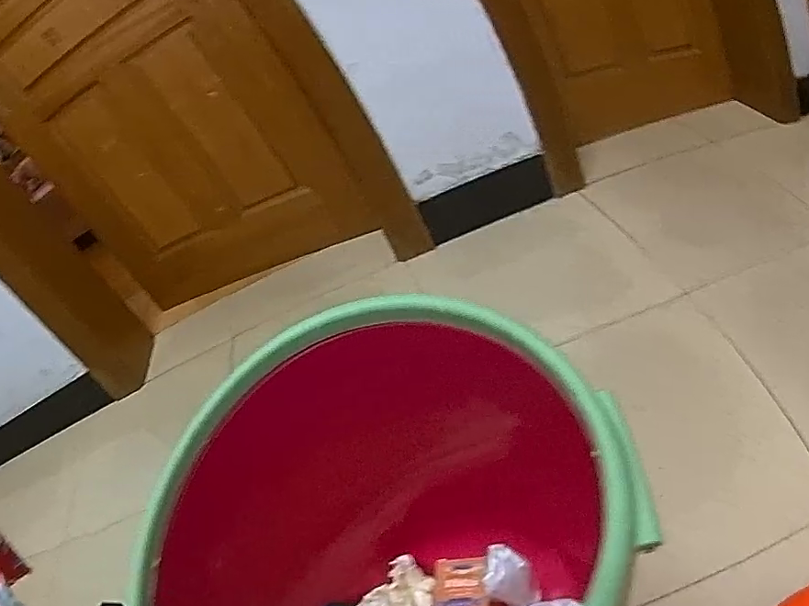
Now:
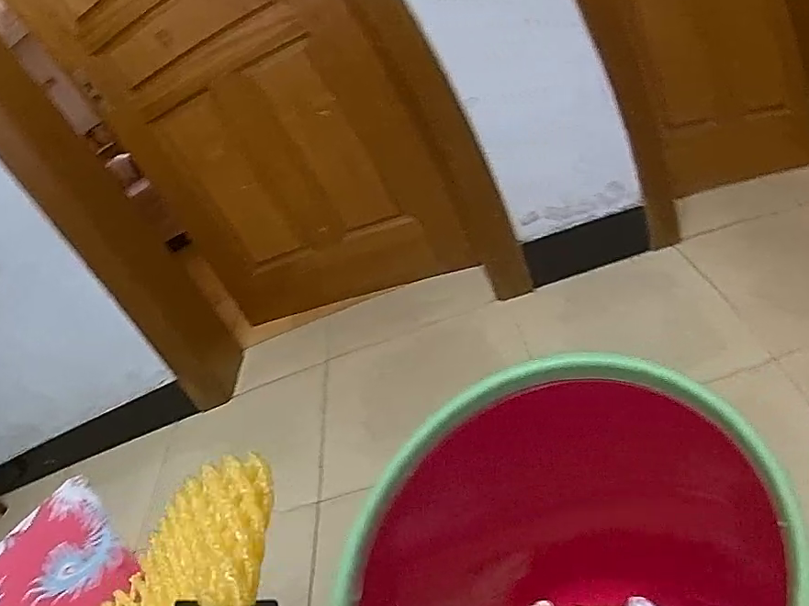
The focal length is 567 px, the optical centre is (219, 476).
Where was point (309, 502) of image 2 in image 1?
hidden
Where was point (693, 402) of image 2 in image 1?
[494, 333]
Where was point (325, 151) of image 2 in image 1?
[216, 132]
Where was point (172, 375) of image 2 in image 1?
[83, 368]
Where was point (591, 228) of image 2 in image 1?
[488, 181]
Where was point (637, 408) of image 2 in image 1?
[441, 347]
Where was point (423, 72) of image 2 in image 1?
[302, 44]
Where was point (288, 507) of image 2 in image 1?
hidden
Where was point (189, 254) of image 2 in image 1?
[98, 251]
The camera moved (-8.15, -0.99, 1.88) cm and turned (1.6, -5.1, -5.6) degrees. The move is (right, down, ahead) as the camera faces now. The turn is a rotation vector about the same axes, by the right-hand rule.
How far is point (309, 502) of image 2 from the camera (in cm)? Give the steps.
Match in image 1: hidden, so can't triangulate
Depth by eye ≈ 114.1 cm
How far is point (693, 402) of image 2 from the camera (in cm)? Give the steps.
Match in image 1: (494, 333)
Lens distortion: too large to triangulate
Depth by eye ≈ 20.5 cm
